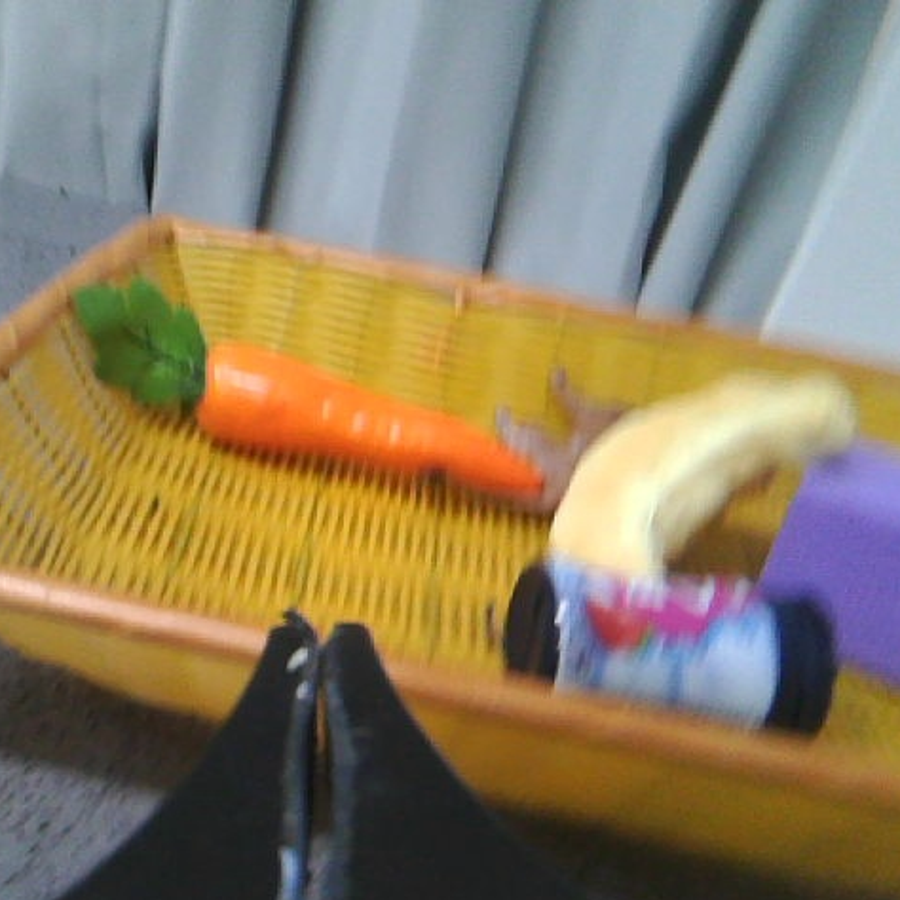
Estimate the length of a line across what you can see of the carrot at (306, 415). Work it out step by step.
True span: about 17.0 cm
Edge pixels: (79, 316), (486, 493)
Span in pixels = sqrt((486 - 79)^2 + (493 - 316)^2) = 444 px
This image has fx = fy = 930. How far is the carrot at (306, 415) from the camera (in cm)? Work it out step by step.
Depth = focal length * true span / span in pixels = 930 * 17.0 / 444 = 35.6 cm
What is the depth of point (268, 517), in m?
0.343
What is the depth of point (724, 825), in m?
0.212
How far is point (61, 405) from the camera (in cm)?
32.5
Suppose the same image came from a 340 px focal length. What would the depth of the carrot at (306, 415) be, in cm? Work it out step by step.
Depth = focal length * true span / span in pixels = 340 * 17.0 / 444 = 13.0 cm
